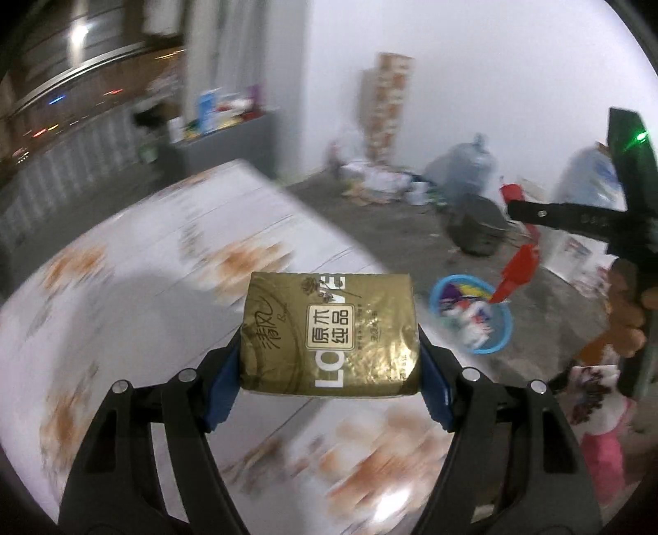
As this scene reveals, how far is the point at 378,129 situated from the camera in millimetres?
1382

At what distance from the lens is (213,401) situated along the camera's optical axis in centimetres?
6.5

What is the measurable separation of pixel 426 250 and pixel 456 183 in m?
0.495

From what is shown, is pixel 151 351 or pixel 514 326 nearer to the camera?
pixel 151 351

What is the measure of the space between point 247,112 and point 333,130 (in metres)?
0.570

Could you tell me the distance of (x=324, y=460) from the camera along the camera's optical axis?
151 mm

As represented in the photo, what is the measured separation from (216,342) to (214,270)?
3.73 inches

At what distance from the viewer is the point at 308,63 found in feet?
3.159

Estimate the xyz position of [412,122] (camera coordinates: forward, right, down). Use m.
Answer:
(1.362, 0.523, -0.886)

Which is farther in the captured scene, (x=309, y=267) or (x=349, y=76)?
(x=349, y=76)

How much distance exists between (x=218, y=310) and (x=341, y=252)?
0.163m

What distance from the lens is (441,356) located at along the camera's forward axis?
0.085 meters

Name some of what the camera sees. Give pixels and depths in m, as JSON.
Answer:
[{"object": "red wrapper", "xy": [516, 274], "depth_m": 0.197}, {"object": "gold tissue pack", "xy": [331, 333], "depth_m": 0.095}, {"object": "flowered table", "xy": [123, 288], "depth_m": 0.240}, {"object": "blue trash basket", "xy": [504, 329], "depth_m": 0.550}]

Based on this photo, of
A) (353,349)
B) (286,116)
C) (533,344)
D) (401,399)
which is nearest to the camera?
(353,349)

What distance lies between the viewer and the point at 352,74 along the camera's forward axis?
1235mm

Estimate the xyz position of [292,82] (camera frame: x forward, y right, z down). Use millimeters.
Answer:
(1066, -197, -936)

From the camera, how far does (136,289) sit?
24.3 centimetres

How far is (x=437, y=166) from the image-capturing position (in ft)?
4.746
